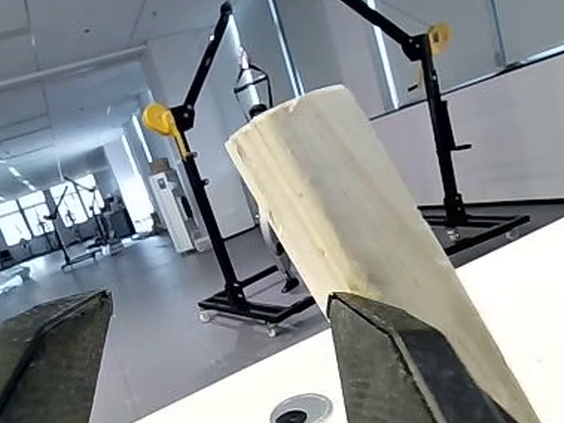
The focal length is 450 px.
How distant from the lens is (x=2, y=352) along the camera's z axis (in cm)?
6.0

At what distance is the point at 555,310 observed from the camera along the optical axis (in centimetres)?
45.9

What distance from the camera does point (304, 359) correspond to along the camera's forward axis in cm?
49.6

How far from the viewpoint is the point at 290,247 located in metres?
0.11

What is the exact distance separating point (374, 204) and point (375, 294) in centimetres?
1.8

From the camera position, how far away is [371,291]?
0.303 ft

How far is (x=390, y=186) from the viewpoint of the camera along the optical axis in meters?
0.10

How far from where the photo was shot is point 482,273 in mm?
597

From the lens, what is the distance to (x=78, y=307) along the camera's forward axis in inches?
3.18

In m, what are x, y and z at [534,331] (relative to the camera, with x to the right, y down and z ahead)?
(0.228, 0.111, 0.432)

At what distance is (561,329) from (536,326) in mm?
21

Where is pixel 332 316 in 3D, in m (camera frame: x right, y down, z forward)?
(0.012, 0.025, 0.108)

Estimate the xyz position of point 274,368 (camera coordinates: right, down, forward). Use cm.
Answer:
(-0.8, 17.7, 49.5)

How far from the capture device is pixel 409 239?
96 mm
